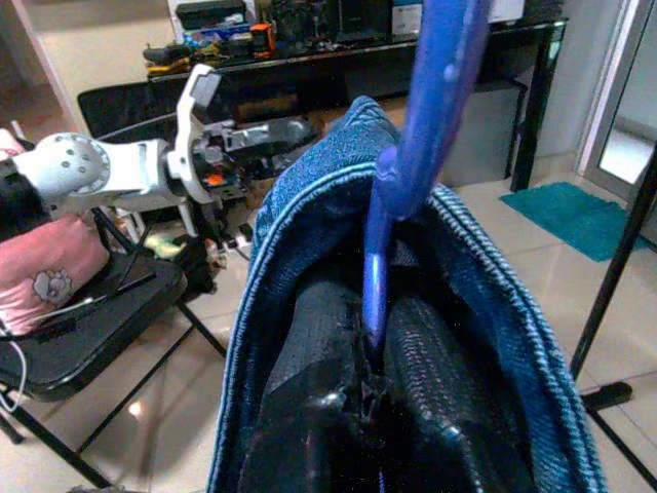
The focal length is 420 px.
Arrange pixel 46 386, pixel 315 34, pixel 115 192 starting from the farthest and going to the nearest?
pixel 315 34, pixel 46 386, pixel 115 192

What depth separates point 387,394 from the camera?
61 mm

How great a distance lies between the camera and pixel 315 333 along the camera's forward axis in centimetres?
6.8

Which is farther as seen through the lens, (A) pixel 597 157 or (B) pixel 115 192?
(A) pixel 597 157

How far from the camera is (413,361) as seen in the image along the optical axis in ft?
0.203

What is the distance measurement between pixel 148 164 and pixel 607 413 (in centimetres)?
105.6

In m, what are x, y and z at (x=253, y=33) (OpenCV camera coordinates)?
(-0.228, -0.617, 1.214)

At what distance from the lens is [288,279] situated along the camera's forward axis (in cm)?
9.3

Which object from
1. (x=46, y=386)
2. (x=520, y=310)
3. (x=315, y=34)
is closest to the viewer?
(x=520, y=310)

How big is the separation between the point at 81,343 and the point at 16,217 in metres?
0.574

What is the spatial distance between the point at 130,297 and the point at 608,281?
934 millimetres

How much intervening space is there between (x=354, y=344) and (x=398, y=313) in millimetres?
11

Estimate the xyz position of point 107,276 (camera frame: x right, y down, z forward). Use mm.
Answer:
(-502, 79, 924)

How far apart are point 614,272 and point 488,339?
0.812 metres

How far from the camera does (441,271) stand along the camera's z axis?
7.6cm

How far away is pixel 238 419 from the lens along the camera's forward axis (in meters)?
0.097

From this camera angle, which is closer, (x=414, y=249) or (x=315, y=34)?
(x=414, y=249)

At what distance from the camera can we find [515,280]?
0.070 m

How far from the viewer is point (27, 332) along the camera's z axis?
817mm

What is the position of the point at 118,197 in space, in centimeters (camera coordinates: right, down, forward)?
(-18.1, -3.8, 35.2)

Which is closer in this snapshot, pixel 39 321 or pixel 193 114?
pixel 193 114

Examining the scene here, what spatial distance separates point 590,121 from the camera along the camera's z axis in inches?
65.66

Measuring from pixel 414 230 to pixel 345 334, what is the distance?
0.075ft
